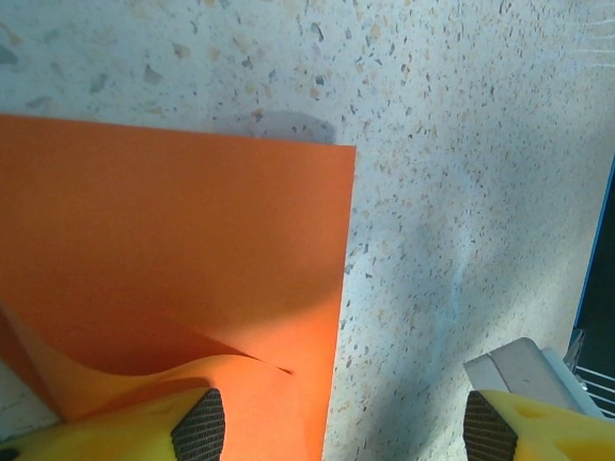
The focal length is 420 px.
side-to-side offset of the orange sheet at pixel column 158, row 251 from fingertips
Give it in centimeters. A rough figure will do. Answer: Left 3 centimeters.
